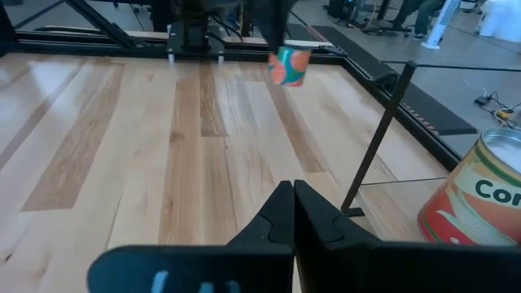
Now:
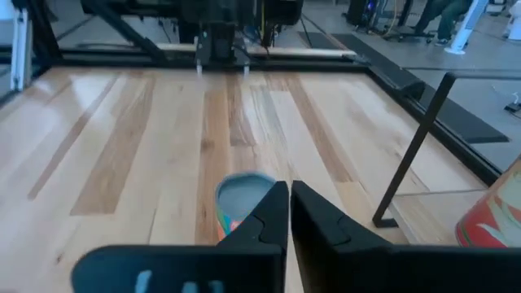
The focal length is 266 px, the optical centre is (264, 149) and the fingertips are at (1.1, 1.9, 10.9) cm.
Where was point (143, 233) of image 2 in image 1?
[105, 229]
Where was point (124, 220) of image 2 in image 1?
[83, 215]
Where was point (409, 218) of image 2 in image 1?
[375, 207]
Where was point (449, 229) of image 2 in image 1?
[412, 216]
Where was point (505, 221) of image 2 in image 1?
[461, 207]
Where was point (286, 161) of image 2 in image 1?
[258, 152]
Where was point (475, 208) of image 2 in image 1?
[435, 196]
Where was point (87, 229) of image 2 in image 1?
[41, 225]
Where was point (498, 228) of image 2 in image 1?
[454, 214]
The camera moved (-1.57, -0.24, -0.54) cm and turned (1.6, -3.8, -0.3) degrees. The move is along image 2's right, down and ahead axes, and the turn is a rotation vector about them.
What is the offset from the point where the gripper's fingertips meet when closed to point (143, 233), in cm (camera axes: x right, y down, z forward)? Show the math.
In image 1: (105, 229)
Lens distortion: small, but the parallax is too slight for a reliable depth
Estimated depth ≈ 26.5 cm
Right of the camera = (x − centre x) × depth / focal length = (143 − 264) × 26.5 / 266 = -12.1 cm
Down from the camera = (y − centre y) × depth / focal length = (233 − 149) × 26.5 / 266 = 8.4 cm
Offset = (right, down, depth) − fingertips = (-12.1, 8.4, 26.5) − (1.1, 1.9, 10.9) = (-13.2, 6.5, 15.6) cm
Between the fingers? no
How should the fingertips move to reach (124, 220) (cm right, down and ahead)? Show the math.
In image 1: (83, 215)
Lens distortion: small
Corrected for the turn = (83, 215) rotated by (-1.6, 3.8, 0.3) degrees = (106, 219)
Parallax in x = 106 − 124 = -18 px
Pixels from centre = 106 − 264 = -158 px
Depth = (focal length × move right − pixels from centre × move ahead) / parallax = (266 × (-1.57) − (-158) × (-0.54)) / (-18) = (-417.62 − 85.32) / (-18) = -502.94 / (-18) = 27.9 cm
Right of the camera ≈ -14.9 cm
Down from the camera ≈ 7.5 cm
Offset = (right, down, depth) − fingertips = (-14.9, 7.5, 27.9) − (1.1, 1.9, 10.9) = (-16.0, 5.6, 17.0) cm
Between the fingers? no
